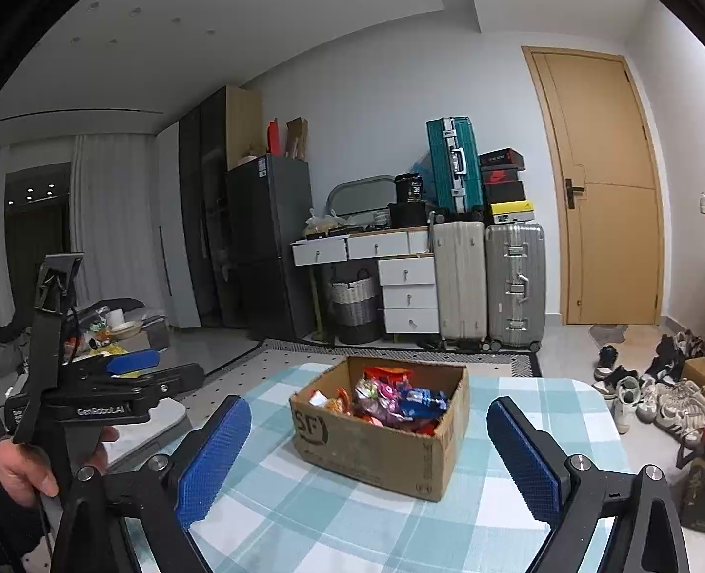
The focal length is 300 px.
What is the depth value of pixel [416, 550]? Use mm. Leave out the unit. 198
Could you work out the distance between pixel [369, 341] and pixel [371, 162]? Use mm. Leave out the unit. 1342
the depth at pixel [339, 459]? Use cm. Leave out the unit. 31
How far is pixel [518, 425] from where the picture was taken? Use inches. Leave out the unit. 3
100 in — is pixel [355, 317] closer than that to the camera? yes
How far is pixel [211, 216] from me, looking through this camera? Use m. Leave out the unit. 2.40
